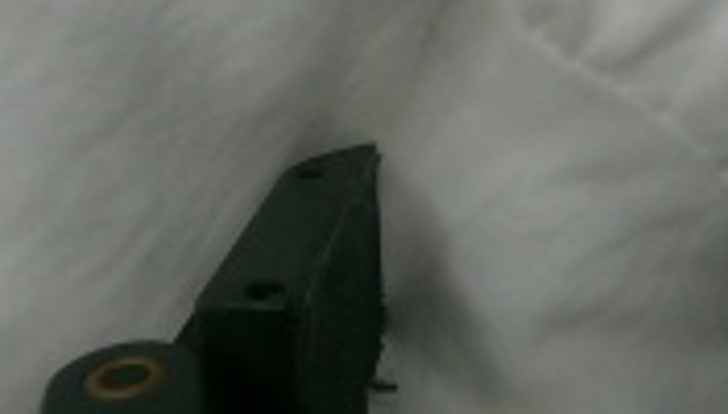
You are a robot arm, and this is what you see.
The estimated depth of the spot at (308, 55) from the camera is 0.123 metres.
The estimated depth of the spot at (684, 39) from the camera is 0.116 metres.
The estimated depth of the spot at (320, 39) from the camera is 0.124 metres.
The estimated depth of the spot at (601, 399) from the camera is 0.101 metres.
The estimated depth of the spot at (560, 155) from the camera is 0.114 metres.
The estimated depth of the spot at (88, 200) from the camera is 0.123 metres.
